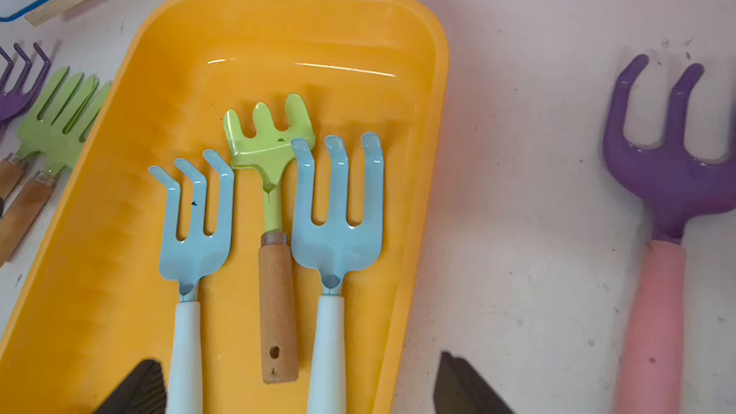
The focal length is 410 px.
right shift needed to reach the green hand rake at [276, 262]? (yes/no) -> no
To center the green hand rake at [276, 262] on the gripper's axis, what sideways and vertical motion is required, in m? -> 0.02m to the left, 0.10m down.
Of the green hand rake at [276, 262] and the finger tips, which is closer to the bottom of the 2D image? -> The finger tips.
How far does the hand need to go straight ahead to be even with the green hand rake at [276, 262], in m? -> Approximately 0.16m.
